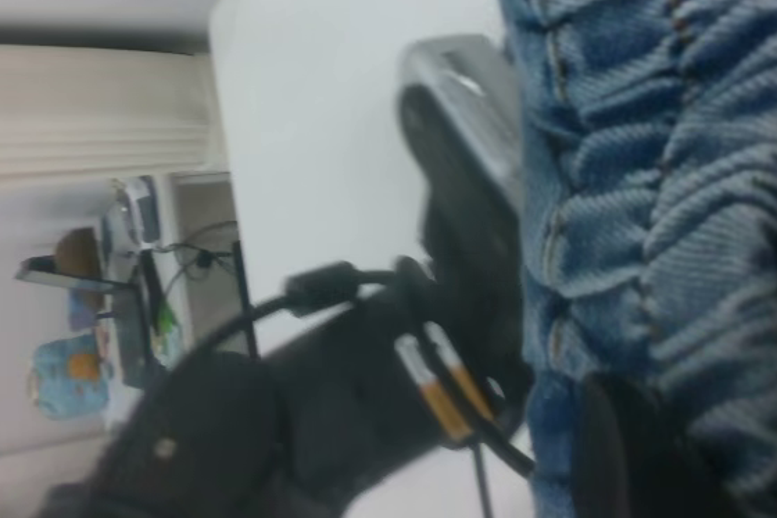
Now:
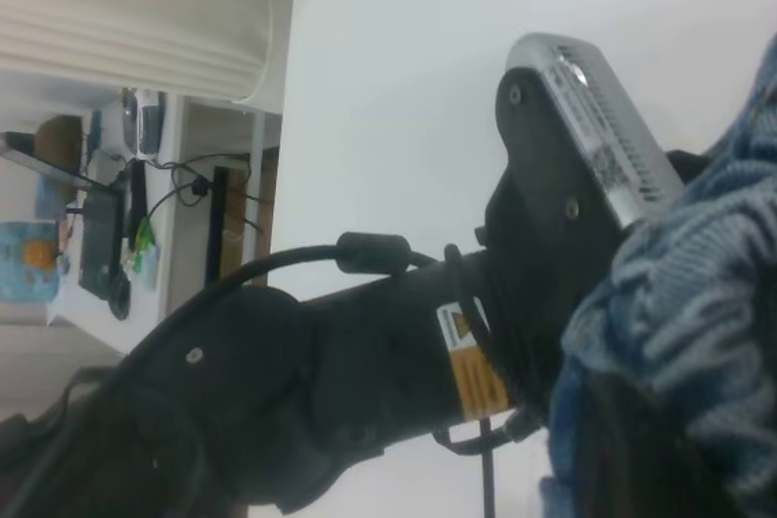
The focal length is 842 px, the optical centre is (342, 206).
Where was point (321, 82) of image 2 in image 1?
[250, 127]
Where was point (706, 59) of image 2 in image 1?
[492, 16]
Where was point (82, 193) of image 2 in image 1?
[108, 297]
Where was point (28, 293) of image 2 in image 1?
[81, 406]
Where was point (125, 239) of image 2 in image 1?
[151, 328]
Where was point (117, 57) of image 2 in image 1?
[76, 154]
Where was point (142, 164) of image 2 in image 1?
[149, 253]
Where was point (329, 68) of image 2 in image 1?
[253, 113]
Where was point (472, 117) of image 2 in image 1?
[358, 119]
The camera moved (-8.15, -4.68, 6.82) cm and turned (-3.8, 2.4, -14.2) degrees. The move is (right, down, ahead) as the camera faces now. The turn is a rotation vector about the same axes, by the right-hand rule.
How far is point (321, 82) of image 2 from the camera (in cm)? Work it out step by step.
Same point in image 1: (250, 127)
Lens distortion: small
With the camera's turn undone = (250, 127) rotated by (3.8, -2.4, 14.2) degrees = (243, 45)
Shift in x = 243 - 321 = -78 px
Pixels from centre = 243 - 342 = -99 px
Depth = (focal length * move right - pixels from centre * move ahead) / shift = (842 * (-8.15) - (-99) * 6.82) / (-78) = (-6862.3 - (-675.18)) / (-78) = -6187.12 / (-78) = 79.3 cm
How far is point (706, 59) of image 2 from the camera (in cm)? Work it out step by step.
Same point in image 1: (492, 16)
Lens distortion: small
With the camera's turn undone = (492, 16) rotated by (3.8, -2.4, 14.2) degrees = (507, -2)
Shift in x = 507 - 706 = -199 px
Pixels from centre = 507 - 342 = 165 px
Depth = (focal length * move right - pixels from centre * move ahead) / shift = (842 * (-8.15) - 165 * 6.82) / (-199) = (-6862.3 - 1125.3) / (-199) = -7987.6 / (-199) = 40.1 cm
